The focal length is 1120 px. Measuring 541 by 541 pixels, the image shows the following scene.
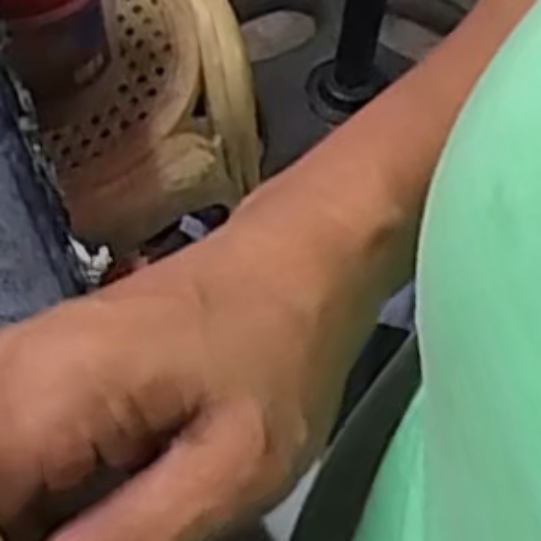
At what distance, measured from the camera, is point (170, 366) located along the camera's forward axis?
213 mm

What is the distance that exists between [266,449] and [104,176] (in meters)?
0.54

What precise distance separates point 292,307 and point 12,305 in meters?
0.11

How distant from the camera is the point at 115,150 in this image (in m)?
0.75

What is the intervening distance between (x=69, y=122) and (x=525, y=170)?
0.62 metres

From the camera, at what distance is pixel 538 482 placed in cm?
16.2

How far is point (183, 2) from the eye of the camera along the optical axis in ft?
2.71

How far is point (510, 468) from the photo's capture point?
0.555 ft

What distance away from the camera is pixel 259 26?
4.608 feet

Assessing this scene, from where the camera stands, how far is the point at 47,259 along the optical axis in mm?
329

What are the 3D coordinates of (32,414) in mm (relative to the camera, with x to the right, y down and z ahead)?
(-44, 27, 204)

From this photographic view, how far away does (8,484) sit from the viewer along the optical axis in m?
0.20

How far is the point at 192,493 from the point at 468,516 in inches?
2.12

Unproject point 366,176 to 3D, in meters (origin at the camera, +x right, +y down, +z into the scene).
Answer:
(0.023, -0.022, 0.266)

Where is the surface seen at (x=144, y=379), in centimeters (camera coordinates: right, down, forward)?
(-2.4, 2.1, 21.0)

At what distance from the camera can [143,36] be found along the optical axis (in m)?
0.80

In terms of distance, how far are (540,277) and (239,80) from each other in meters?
0.70
